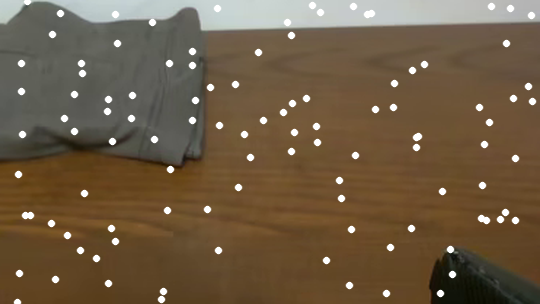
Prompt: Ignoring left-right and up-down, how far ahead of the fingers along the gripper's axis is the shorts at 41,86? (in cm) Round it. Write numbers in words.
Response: Thirty-three centimetres

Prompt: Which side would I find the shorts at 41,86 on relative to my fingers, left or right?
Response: Left

